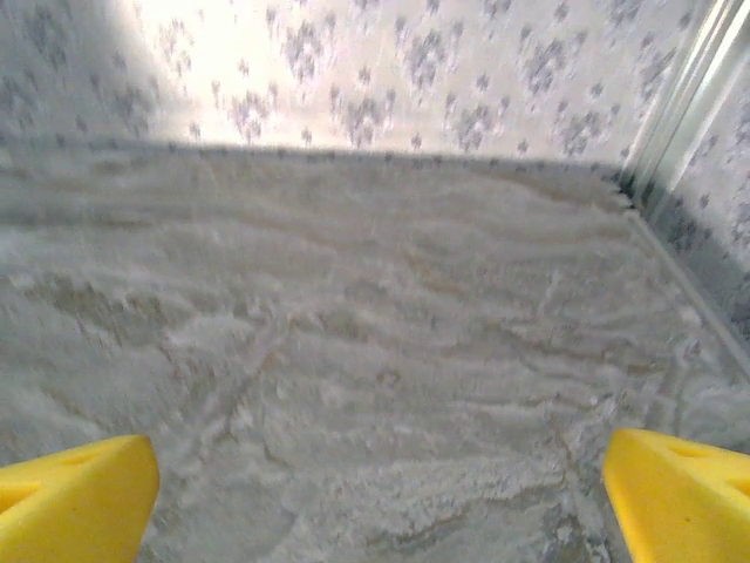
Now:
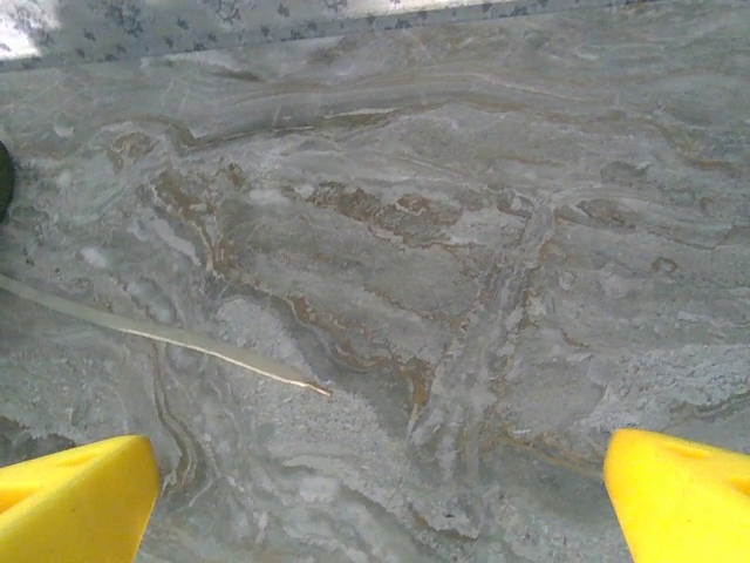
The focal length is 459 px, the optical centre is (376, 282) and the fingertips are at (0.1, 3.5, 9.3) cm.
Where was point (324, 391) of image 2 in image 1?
out of view
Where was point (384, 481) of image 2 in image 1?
out of view
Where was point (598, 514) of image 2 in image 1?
out of view
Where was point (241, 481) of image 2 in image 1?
out of view
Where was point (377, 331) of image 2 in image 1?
[33, 443]
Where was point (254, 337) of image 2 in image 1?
out of view
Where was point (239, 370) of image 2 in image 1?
out of view
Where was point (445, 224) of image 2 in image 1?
[171, 326]
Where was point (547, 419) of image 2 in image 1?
[214, 560]
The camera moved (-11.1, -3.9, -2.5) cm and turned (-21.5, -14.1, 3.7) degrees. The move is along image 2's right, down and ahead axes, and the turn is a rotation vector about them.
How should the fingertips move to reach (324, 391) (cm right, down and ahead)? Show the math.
In image 1: out of view, so can't triangulate
Depth by eye ≈ 29.8 cm
Right of the camera = (x − centre x) × depth ÷ focal length = (324 − 376) × 29.8 ÷ 459 = -3.4 cm
Down from the camera = (y − centre y) × depth ÷ focal length = (391 − 282) × 29.8 ÷ 459 = 7.1 cm
Offset = (right, down, depth) − fingertips = (-3.4, 7.1, 29.8) − (0.1, 3.5, 9.3) = (-3.5, 3.6, 20.5) cm
If I closed now, would that point be between the fingertips? no
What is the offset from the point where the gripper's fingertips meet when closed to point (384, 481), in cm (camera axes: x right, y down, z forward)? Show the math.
In image 1: out of view, so can't triangulate
Depth by eye ≈ 26.8 cm
Right of the camera = (x − centre x) × depth ÷ focal length = (384 − 376) × 26.8 ÷ 459 = 0.5 cm
Down from the camera = (y − centre y) × depth ÷ focal length = (481 − 282) × 26.8 ÷ 459 = 11.6 cm
Offset = (right, down, depth) − fingertips = (0.5, 11.6, 26.8) − (0.1, 3.5, 9.3) = (0.4, 8.1, 17.5) cm
If I closed now, would that point be between the fingertips? no
